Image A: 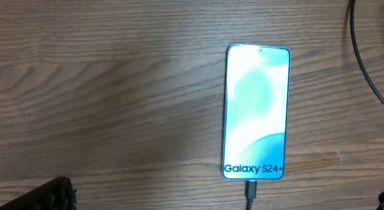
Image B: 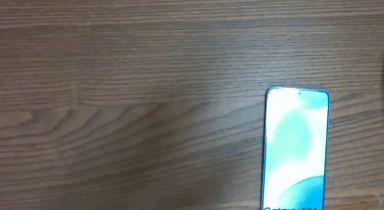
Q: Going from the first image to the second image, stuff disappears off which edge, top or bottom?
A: bottom
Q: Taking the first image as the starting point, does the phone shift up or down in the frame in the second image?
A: down
